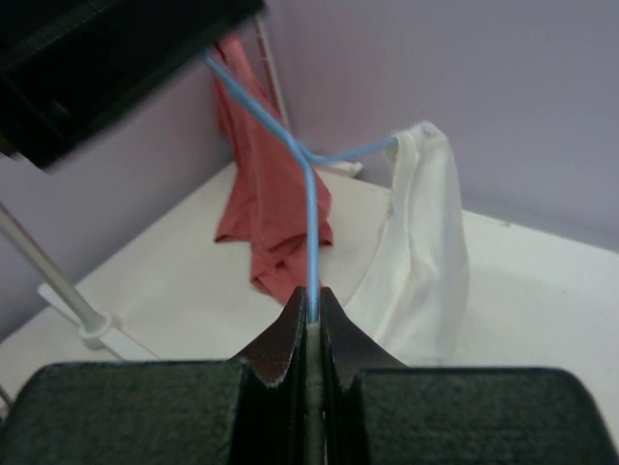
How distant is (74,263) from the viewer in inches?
31.17

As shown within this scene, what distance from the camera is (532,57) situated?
54.2 cm

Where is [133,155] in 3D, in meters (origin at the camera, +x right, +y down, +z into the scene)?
(-0.372, -0.163, 0.823)

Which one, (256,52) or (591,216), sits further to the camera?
(256,52)

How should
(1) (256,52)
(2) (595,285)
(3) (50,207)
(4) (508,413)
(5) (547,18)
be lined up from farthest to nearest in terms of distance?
(1) (256,52) → (3) (50,207) → (2) (595,285) → (5) (547,18) → (4) (508,413)

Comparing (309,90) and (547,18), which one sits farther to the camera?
(309,90)

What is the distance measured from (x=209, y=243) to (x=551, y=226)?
646mm

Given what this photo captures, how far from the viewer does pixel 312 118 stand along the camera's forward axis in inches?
34.30

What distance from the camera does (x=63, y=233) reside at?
2.480 ft

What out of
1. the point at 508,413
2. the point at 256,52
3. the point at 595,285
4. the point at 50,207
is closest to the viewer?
the point at 508,413

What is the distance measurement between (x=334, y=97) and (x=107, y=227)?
1.808 ft

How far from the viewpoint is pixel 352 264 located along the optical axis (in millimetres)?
680

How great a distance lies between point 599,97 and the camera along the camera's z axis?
1.716 ft

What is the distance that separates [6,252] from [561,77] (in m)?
0.945

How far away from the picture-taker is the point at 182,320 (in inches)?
25.64

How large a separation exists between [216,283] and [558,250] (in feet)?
1.937

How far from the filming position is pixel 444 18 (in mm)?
580

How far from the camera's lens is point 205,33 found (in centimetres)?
12.1

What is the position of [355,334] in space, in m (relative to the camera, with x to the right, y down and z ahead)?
(0.011, 0.026, 0.096)

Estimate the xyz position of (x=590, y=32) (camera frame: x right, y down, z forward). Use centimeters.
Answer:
(36.2, -25.7, 48.8)

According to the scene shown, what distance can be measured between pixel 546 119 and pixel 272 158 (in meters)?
0.422

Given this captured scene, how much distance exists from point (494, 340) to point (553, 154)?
31.6 cm
